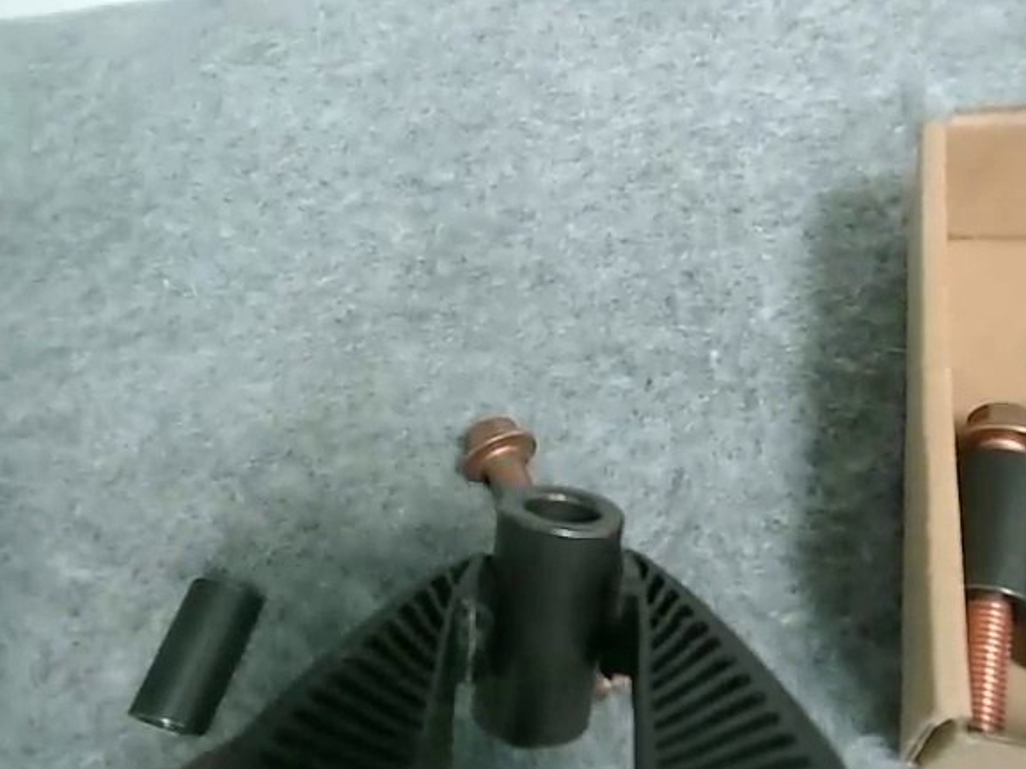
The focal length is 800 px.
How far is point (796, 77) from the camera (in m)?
0.286
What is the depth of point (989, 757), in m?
0.138
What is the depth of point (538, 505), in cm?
13.0
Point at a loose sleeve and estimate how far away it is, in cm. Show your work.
Location: (197, 654)
Edge pixels: (164, 637), (235, 670)
Size in pixels = sqrt((235 - 164)**2 + (670 - 637)**2) = 78 px
True size ~ 1.8 cm
Distance = focal length * true size / size in pixels = 800 * 1.8 / 78 = 18.5 cm
